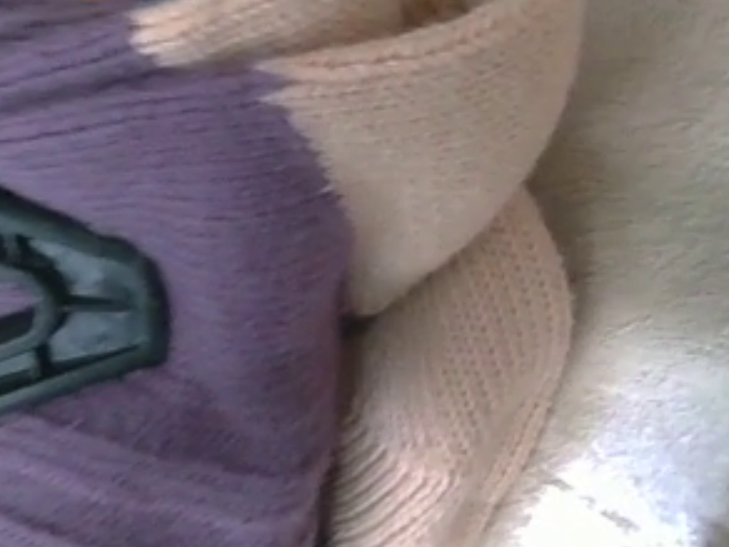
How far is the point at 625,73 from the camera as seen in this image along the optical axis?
10.5cm

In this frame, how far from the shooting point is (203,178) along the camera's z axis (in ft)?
0.290

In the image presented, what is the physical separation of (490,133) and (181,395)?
0.044 meters

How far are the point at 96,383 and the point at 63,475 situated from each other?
12 mm

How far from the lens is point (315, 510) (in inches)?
4.37

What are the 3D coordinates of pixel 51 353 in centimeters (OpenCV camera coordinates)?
(-3.6, 0.9, 11.0)

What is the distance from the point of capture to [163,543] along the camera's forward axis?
0.351ft

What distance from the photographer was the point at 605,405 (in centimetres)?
11.3

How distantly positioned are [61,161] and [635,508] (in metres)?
0.072

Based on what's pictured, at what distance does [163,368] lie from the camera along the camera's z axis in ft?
0.356

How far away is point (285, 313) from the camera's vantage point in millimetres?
97

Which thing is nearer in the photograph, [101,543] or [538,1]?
[538,1]

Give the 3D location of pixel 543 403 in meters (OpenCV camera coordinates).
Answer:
(0.020, 0.015, 0.115)

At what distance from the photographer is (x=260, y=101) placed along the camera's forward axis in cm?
8.3

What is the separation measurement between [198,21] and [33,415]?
5.6cm

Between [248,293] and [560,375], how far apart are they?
40mm

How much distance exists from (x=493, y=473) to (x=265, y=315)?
3.6 centimetres

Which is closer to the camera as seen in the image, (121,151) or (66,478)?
(121,151)

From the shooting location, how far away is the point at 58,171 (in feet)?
0.307

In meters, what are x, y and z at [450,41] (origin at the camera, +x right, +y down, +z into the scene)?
(0.007, -0.019, 0.083)
